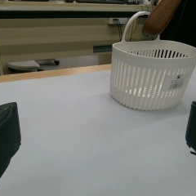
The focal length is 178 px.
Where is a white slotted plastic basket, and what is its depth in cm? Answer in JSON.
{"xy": [150, 80], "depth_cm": 28.6}
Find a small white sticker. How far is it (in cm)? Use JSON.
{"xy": [178, 82], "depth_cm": 29.5}
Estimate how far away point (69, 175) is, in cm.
20.1
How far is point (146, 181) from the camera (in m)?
0.198
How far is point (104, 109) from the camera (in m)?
0.321
